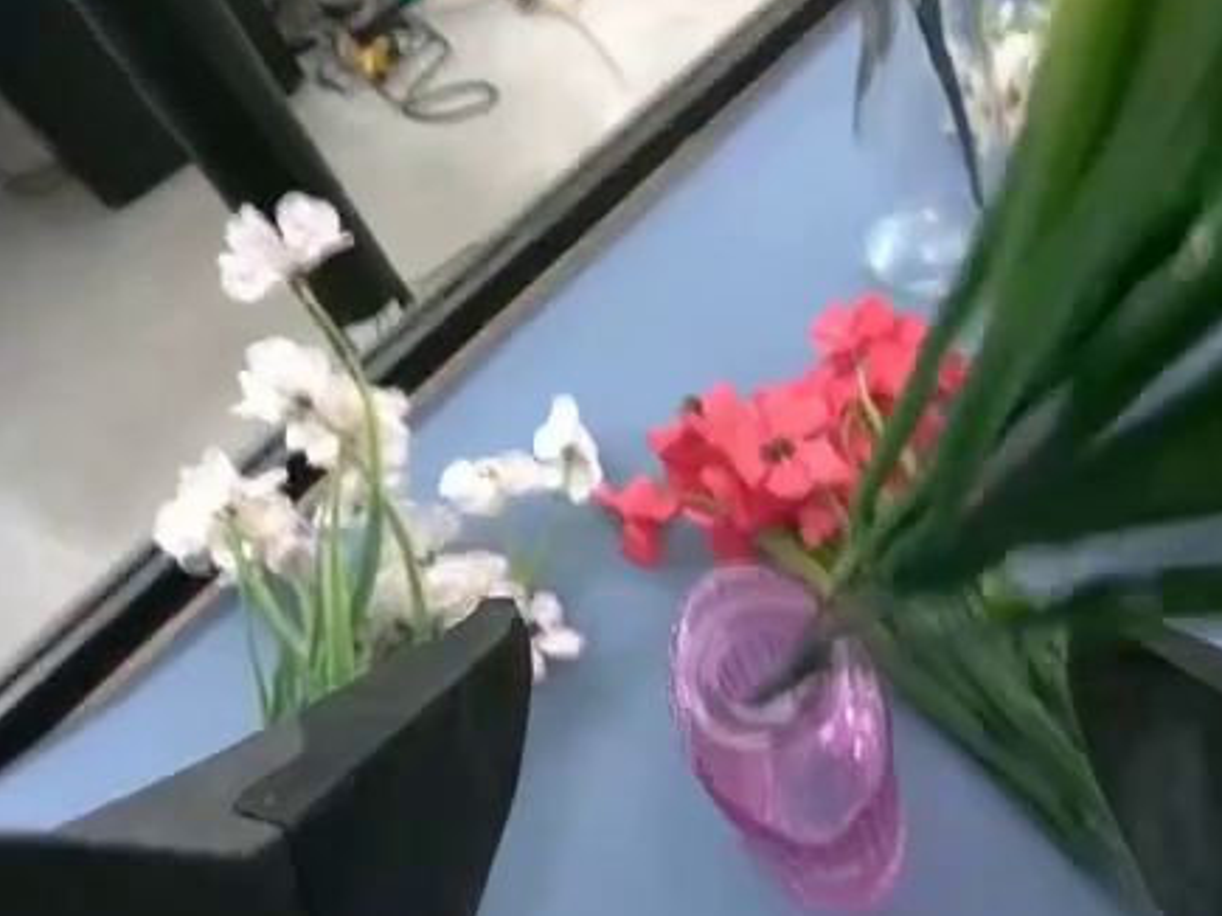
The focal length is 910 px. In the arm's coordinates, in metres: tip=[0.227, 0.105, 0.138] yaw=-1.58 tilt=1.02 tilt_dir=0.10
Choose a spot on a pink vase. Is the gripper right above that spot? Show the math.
Pink vase: at (790, 757)
Spot straight below the gripper: (859, 870)
Offset right in the image ≈ -0.010 m
Offset up in the image ≈ 0.015 m
Image right, in the arm's axes = (cos(yaw), sin(yaw)) = (cos(-1.58), sin(-1.58)) = (-0.009, -1.000)
Image up, in the arm's axes = (-sin(yaw), cos(yaw)) = (1.000, -0.009)
Move = offset right · image right + offset up · image up = -0.010 · (-0.009, -1.000) + 0.015 · (1.000, -0.009) = (0.015, 0.010) m
Target = tip + move = (0.227, 0.105) + (0.015, 0.010) = (0.242, 0.115) m
Length of the move = √(0.015² + 0.010²) = 0.018 m
Lined up (within 0.02 m)? 0.018 < 0.02, so yes
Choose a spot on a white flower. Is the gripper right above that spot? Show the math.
White flower: at (566, 448)
Spot straight below the gripper: (859, 870)
Offset right in the image ≈ -0.090 m
Offset up in the image ≈ 0.155 m
Image right, in the arm's axes = (cos(yaw), sin(yaw)) = (cos(-1.58), sin(-1.58)) = (-0.009, -1.000)
Image up, in the arm's axes = (-sin(yaw), cos(yaw)) = (1.000, -0.009)
Move = offset right · image right + offset up · image up = -0.090 · (-0.009, -1.000) + 0.155 · (1.000, -0.009) = (0.156, 0.089) m
Target = tip + move = (0.227, 0.105) + (0.156, 0.089) = (0.383, 0.194) m
Length of the move = √(0.156² + 0.089²) = 0.180 m
Lined up (within 0.02 m)? 0.180 ≥ 0.02, so no
